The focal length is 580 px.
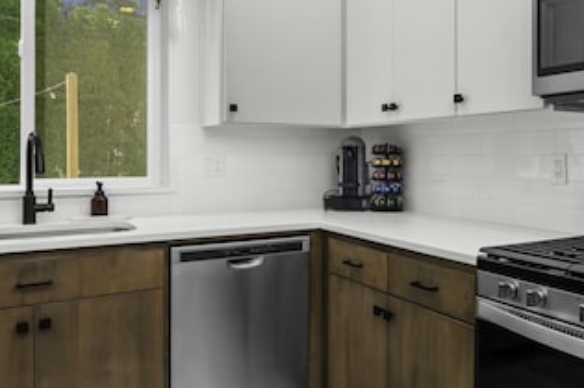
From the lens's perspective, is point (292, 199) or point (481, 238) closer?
point (481, 238)

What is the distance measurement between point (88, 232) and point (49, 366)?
2.10ft

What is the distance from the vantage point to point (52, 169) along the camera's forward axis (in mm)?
2833

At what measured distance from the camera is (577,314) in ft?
4.40

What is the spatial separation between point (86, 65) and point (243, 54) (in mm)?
757

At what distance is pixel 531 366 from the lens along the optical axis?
1.50 m

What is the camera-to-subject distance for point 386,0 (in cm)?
261

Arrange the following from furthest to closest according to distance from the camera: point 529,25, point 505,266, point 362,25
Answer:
1. point 362,25
2. point 529,25
3. point 505,266

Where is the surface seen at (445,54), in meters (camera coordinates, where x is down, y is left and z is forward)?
(-0.56, -0.62, 2.25)

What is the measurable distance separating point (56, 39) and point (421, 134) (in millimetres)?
1805

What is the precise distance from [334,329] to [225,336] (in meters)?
0.46

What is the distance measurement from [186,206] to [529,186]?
1.66m

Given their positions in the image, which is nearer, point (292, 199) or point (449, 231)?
point (449, 231)

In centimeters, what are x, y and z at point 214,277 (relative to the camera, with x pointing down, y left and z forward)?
(33, 30, 244)

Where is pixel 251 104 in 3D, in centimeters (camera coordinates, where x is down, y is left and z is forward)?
(-43, 19, 282)

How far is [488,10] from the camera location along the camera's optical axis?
2.02 metres

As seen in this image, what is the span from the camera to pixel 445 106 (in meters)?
2.27

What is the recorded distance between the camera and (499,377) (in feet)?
5.27

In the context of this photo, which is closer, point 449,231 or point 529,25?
point 529,25

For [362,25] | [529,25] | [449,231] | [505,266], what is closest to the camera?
[505,266]

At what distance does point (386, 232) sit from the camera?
2198 mm

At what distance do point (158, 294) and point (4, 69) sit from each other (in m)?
1.26

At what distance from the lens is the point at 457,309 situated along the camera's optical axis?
1795mm
